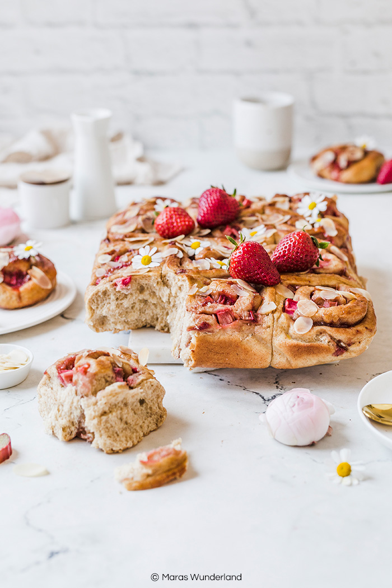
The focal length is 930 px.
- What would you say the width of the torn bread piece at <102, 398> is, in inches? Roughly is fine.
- Roughly 3 inches.
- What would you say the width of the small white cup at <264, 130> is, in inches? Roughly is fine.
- Roughly 3 inches.
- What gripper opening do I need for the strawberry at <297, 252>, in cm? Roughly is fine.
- It's about 3 centimetres across.
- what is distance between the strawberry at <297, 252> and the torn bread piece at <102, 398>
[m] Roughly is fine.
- approx 0.19 metres
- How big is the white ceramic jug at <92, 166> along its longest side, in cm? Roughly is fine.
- 12 centimetres or so.
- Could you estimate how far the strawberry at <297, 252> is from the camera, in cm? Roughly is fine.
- It's 70 centimetres away.
